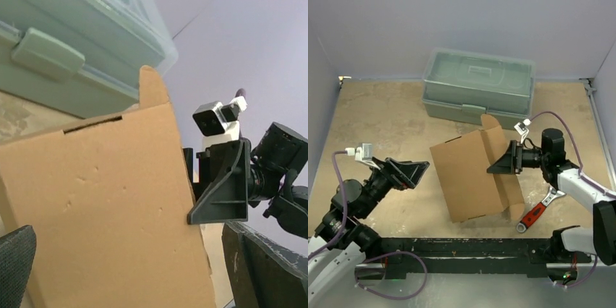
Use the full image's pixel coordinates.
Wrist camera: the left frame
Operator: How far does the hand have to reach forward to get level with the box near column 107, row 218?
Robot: ~86 mm.
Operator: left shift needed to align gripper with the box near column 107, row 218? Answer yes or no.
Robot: Yes.
